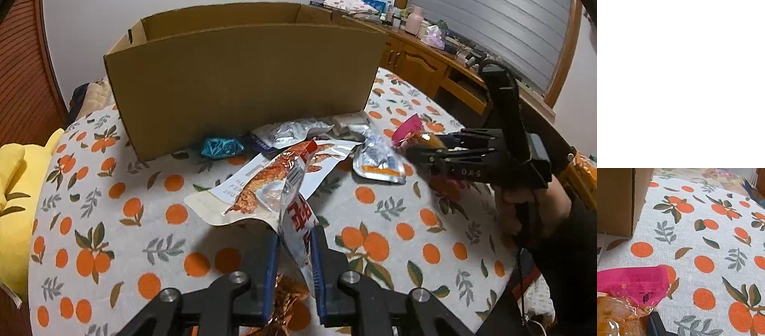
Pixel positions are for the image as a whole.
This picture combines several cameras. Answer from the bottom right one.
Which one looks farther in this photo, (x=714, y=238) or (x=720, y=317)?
(x=714, y=238)

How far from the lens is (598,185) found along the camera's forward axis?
0.446 feet

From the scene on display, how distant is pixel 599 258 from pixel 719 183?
3.615 feet

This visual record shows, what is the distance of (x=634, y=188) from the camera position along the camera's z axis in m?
0.145

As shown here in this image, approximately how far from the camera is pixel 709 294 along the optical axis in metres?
0.152

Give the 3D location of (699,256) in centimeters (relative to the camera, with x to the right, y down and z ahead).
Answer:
(1.9, 0.5, 18.1)

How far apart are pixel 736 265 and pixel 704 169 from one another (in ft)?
3.962

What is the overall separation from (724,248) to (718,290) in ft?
0.187

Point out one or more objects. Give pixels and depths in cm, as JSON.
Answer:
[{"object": "orange-brown snack", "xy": [619, 328], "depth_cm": 8.6}]

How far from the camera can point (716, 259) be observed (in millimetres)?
184

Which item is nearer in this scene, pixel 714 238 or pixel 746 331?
pixel 746 331

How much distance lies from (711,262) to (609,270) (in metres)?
0.102

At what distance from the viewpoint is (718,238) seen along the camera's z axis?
0.692 feet

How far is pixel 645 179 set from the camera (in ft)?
0.665

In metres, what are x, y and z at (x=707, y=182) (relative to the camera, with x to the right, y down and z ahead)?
(0.181, -0.413, 1.077)

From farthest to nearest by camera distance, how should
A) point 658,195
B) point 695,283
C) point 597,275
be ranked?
point 658,195 > point 695,283 > point 597,275

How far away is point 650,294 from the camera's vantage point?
0.352 ft

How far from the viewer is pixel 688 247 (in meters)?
0.188
